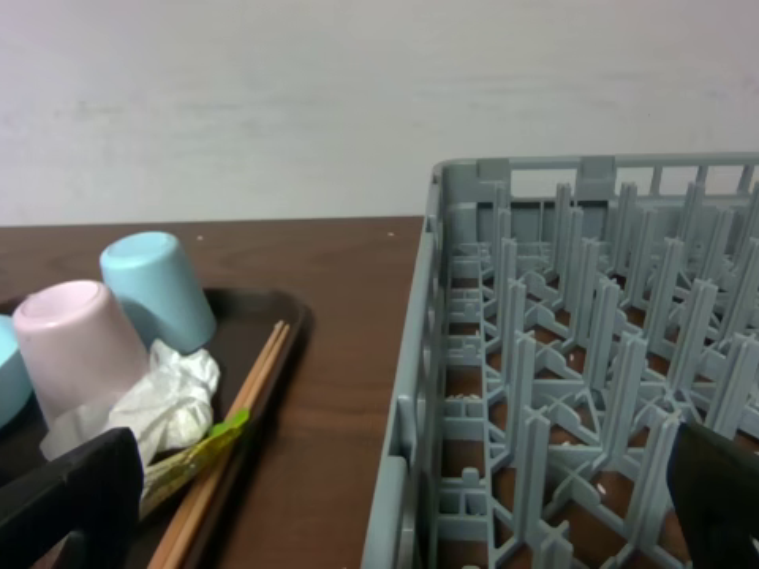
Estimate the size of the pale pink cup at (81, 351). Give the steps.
Real size ~ 8.1 cm
Endpoints: (57, 284), (100, 400)
Size in pixels = sqrt((100 - 57)**2 + (400 - 284)**2) = 124 px
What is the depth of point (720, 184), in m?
0.468
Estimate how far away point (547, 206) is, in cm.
47.7
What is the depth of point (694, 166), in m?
0.463
